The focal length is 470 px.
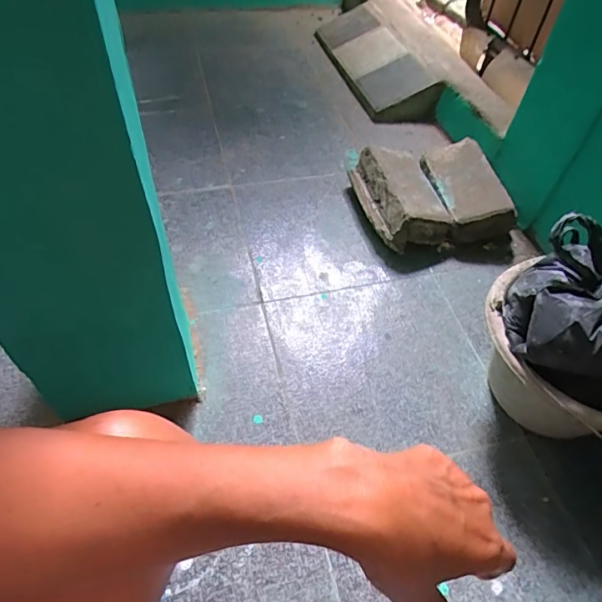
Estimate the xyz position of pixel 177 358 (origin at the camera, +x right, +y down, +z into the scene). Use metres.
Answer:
(-0.146, 0.067, 0.551)

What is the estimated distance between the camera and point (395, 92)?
3.563 feet

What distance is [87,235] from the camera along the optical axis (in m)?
0.393

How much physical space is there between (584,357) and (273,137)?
77.3 cm

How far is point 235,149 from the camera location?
1003mm

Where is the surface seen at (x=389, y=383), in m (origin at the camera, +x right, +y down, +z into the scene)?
(0.130, 0.121, 0.680)

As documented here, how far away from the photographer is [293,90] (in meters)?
1.124

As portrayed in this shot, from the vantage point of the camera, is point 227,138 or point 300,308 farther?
point 227,138

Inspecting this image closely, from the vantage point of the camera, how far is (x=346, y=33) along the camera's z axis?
4.228 ft

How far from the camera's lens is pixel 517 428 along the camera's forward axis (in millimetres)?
640

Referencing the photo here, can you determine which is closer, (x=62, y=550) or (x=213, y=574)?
(x=62, y=550)

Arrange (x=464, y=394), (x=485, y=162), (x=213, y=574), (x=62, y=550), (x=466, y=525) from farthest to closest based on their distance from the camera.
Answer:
1. (x=485, y=162)
2. (x=464, y=394)
3. (x=213, y=574)
4. (x=466, y=525)
5. (x=62, y=550)

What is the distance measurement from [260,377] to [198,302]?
0.558ft

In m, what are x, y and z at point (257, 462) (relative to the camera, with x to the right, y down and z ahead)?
(-0.020, 0.075, 0.217)

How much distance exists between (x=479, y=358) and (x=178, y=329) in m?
0.454

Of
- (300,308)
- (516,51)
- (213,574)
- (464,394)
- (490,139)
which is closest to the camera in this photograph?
(213,574)

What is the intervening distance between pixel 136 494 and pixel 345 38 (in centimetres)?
136.4

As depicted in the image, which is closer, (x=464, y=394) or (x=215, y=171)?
(x=464, y=394)

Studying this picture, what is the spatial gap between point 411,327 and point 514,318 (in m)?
0.211

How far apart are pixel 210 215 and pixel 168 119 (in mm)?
367

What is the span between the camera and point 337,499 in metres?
0.202

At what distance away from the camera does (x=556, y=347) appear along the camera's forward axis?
49.9 centimetres

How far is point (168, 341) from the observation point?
532 millimetres
